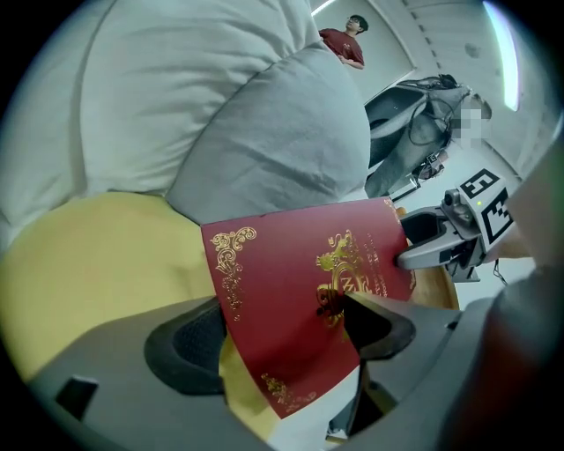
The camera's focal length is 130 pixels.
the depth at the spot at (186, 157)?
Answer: 122 mm from the camera.
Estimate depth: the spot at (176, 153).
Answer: About 108 mm from the camera.
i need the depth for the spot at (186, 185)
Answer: About 134 mm.
